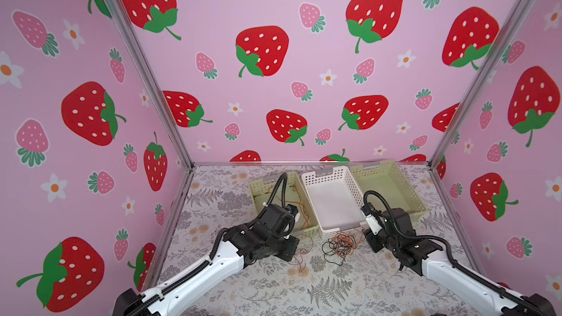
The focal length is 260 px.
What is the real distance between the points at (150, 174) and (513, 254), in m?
1.258
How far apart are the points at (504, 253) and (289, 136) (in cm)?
89.7
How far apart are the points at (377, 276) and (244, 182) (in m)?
0.673
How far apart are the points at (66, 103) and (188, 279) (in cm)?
53.0
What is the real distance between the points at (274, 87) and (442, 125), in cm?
74.2
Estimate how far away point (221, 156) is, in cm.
123.6
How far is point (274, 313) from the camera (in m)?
0.816
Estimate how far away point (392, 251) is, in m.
0.697
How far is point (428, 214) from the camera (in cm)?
105.4
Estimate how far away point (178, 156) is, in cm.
119.0
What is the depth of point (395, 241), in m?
0.689
